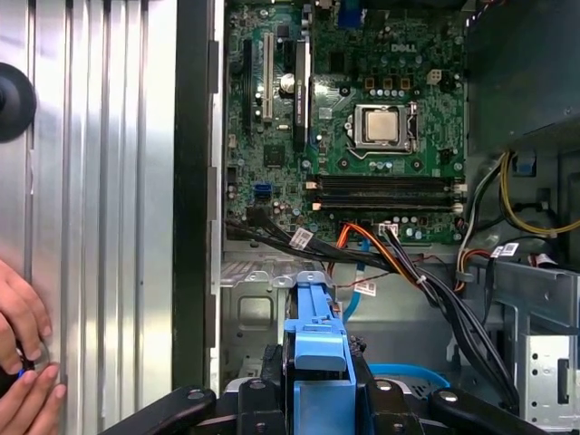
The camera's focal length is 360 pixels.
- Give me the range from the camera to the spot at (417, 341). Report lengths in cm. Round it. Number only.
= 38
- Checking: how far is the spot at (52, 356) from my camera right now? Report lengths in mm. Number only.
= 381
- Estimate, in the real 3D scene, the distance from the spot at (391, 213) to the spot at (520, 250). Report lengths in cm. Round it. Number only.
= 13
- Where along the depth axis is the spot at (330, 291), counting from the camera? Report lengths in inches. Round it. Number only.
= 9
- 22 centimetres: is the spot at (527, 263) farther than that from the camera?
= Yes
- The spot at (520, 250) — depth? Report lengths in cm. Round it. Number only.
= 36
